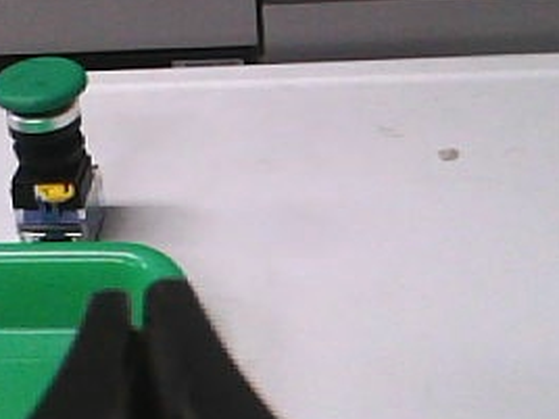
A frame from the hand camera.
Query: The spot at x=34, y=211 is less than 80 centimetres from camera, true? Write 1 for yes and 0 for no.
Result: 1
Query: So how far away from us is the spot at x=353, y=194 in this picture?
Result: 45.3 centimetres
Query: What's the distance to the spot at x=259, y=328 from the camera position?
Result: 38.6 centimetres
